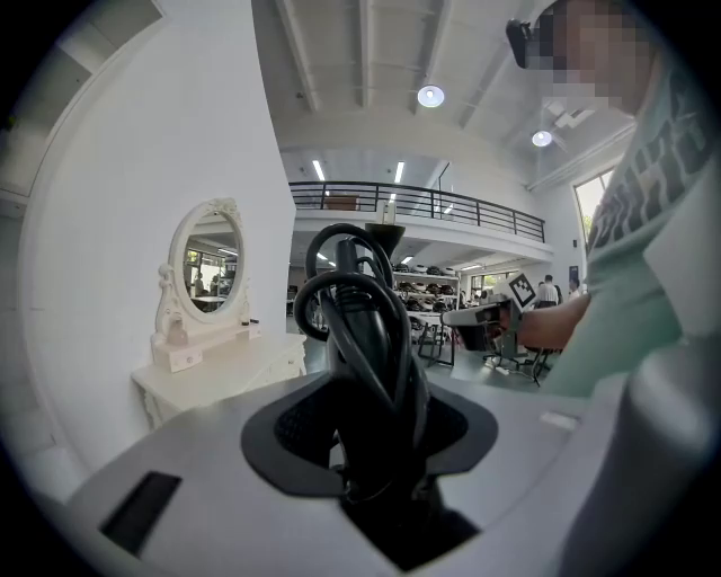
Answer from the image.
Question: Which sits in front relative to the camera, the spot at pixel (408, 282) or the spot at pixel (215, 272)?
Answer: the spot at pixel (215, 272)

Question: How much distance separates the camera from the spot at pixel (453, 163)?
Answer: 383.3 cm

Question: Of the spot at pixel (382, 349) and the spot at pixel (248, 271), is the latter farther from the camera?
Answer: yes

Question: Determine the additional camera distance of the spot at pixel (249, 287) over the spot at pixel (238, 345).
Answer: 26.3 cm

